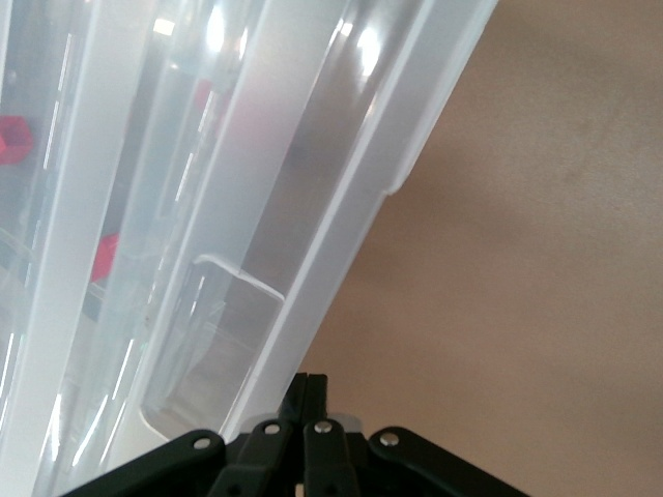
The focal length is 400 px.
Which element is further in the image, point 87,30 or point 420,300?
point 420,300

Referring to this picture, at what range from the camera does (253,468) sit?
0.092 metres

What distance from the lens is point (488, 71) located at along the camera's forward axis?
0.260 meters

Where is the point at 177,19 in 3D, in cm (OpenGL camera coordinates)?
(-7.0, 10.4, -17.8)

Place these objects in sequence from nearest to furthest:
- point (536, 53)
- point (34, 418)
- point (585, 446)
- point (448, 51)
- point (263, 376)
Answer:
point (448, 51) < point (263, 376) < point (34, 418) < point (536, 53) < point (585, 446)

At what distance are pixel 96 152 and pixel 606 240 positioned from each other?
29.7 centimetres

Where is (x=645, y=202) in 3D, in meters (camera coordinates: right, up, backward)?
(0.198, 0.030, -0.251)

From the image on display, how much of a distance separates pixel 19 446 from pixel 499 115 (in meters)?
0.331

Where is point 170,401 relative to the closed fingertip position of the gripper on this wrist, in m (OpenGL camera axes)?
(-0.078, -0.022, -0.052)

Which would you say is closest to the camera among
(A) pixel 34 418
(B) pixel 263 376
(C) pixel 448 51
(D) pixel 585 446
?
(C) pixel 448 51

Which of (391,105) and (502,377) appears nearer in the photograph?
(391,105)

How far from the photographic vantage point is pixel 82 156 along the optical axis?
0.162 metres

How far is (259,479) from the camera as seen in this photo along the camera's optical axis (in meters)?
0.088

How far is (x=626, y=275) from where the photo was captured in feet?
0.865

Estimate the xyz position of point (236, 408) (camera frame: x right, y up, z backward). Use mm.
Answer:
(-41, -67, -169)

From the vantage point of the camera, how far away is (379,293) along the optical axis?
1.039ft

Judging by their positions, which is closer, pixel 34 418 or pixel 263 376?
pixel 263 376

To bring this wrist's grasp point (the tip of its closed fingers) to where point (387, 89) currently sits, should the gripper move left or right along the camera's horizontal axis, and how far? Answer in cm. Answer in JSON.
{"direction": "right", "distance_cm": 2.8}

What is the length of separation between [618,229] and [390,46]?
0.620ft

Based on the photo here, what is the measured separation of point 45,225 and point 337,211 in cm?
12.9

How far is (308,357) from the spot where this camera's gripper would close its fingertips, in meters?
0.189

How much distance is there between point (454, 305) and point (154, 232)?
0.699 feet

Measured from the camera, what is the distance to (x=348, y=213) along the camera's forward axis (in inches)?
5.44

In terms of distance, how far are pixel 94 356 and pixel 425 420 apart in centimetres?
25.0

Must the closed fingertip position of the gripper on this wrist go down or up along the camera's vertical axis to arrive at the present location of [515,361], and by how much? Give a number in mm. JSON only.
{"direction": "down", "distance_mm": 24}

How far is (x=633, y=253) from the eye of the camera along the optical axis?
26.0 centimetres

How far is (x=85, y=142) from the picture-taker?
161 mm
